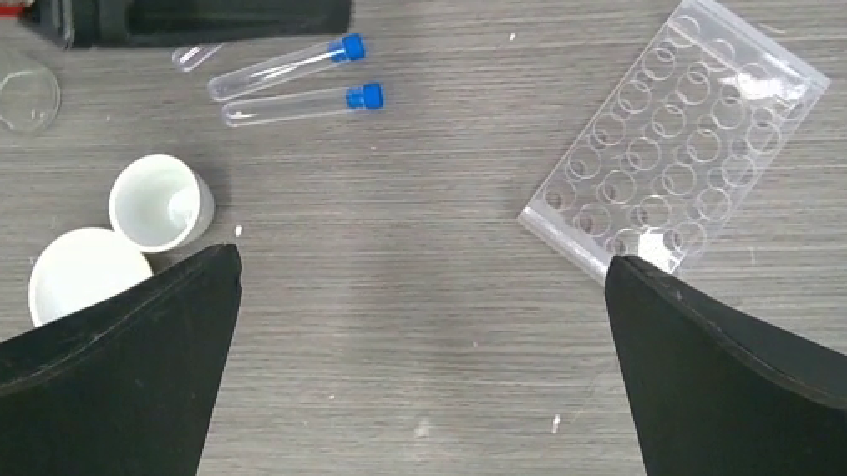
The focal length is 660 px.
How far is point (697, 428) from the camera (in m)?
0.100
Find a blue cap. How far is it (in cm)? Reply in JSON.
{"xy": [365, 97], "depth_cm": 32.9}
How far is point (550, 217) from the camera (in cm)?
32.6
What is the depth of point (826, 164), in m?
0.319
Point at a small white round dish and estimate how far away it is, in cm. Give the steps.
Location: (89, 264)
Edges: (28, 290), (135, 246)
Size in pixels = sqrt((135 - 28)**2 + (290 - 246)**2) = 116 px
True size ~ 5.8 cm
Depth = focal length * true size / size in pixels = 660 * 5.8 / 116 = 33.0 cm
